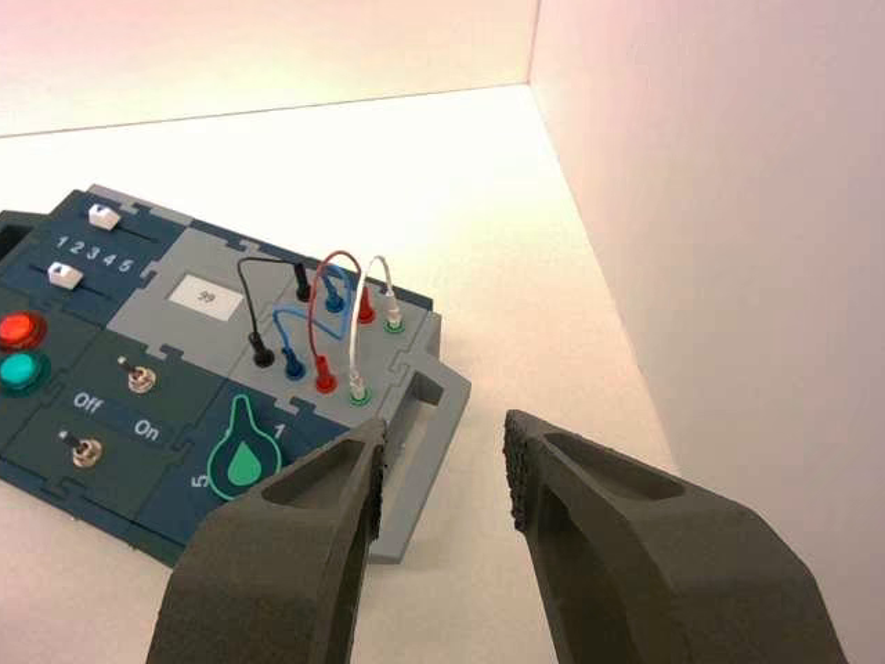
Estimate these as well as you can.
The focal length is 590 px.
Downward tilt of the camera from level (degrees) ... 59
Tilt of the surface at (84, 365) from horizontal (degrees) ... 1
